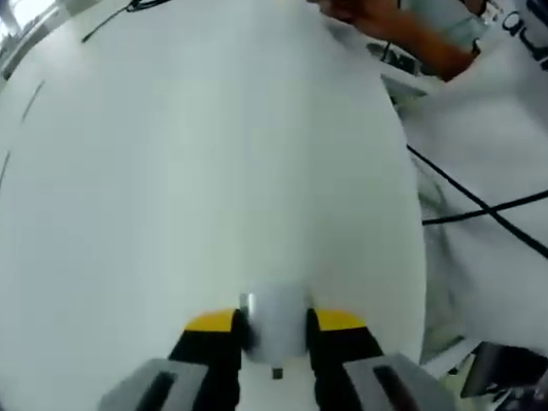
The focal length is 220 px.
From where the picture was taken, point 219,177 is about 14.9 centimeters away.
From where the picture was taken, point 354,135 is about 16.8 centimeters away.
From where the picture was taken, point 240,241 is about 13.8 centimeters away.
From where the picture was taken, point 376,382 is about 4.4 centimeters away.
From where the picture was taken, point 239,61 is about 18.3 centimeters away.
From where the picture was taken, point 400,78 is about 26.0 centimeters away.
